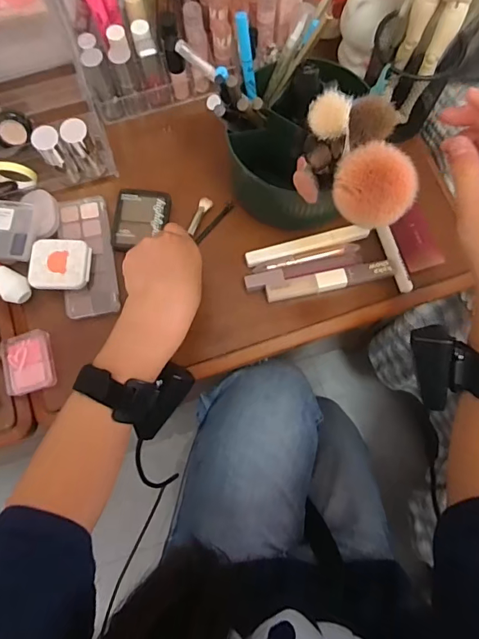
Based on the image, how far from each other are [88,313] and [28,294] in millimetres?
63

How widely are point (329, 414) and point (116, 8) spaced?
0.663 m

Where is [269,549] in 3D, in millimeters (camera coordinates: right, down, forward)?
(37, 285, 551)

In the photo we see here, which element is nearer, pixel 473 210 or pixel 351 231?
pixel 473 210

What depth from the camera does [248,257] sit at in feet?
1.515

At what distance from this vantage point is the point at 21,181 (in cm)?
47.8

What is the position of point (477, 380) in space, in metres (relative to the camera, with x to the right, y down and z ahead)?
(0.193, 0.049, 0.361)

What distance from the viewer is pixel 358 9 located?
0.453 metres

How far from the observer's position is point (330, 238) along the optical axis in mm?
469

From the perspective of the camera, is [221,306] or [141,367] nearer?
[141,367]

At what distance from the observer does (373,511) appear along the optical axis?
2.170 feet

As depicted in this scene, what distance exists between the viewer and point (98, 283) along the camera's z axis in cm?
46.1

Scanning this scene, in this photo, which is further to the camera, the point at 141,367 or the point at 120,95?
the point at 120,95

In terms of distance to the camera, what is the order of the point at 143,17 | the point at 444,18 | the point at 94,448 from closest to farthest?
the point at 94,448
the point at 444,18
the point at 143,17

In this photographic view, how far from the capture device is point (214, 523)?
1.784 feet

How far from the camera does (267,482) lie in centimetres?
55.4

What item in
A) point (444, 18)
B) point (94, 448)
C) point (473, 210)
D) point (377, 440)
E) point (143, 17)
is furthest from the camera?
point (377, 440)

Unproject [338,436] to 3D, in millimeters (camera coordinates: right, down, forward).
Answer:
(167, 198, 756)

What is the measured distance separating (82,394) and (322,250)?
0.273 metres

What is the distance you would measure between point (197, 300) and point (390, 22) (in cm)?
34.3

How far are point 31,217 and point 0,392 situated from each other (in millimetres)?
177

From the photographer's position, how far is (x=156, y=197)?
0.481 m

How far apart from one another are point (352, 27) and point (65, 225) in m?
0.367
